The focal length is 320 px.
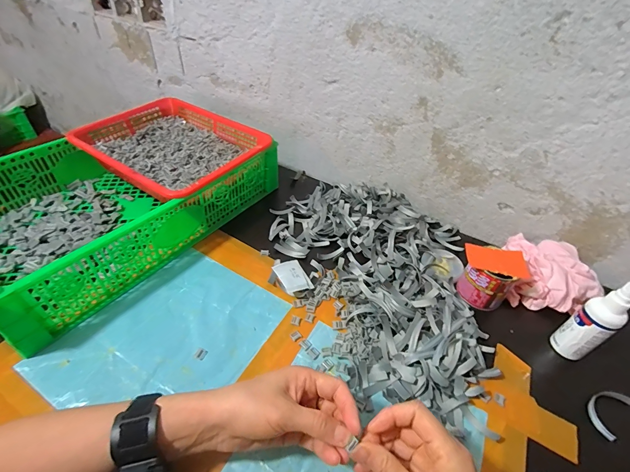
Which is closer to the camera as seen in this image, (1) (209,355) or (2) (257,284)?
(1) (209,355)

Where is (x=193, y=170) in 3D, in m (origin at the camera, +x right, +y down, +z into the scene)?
(-0.227, -0.122, 0.598)

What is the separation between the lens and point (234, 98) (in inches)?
27.59

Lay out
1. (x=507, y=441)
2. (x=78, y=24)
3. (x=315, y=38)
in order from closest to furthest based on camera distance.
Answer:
1. (x=507, y=441)
2. (x=315, y=38)
3. (x=78, y=24)

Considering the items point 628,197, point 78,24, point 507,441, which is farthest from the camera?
point 78,24

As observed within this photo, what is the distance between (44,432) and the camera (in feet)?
0.85

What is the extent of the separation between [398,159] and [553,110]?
0.23 m

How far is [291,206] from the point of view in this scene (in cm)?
61.2

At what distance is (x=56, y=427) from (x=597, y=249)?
2.353 ft

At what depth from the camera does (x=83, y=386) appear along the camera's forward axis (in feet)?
1.15

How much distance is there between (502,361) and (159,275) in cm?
48.6

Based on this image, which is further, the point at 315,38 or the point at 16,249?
the point at 315,38

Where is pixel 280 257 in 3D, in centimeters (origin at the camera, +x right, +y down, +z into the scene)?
(-5.5, 3.5, 51.5)

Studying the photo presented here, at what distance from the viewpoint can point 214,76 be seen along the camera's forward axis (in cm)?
69.8

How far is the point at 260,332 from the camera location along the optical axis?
0.42 metres

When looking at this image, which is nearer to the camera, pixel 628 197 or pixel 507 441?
pixel 507 441

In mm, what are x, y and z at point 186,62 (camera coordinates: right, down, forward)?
(-287, -387, 717)

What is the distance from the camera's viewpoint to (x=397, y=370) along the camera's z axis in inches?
15.18

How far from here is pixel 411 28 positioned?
18.49 inches

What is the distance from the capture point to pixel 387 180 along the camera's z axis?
0.62 m

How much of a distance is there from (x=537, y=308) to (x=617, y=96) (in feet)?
0.97

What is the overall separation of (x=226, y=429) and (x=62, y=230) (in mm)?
419

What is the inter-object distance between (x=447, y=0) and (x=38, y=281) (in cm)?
60.0
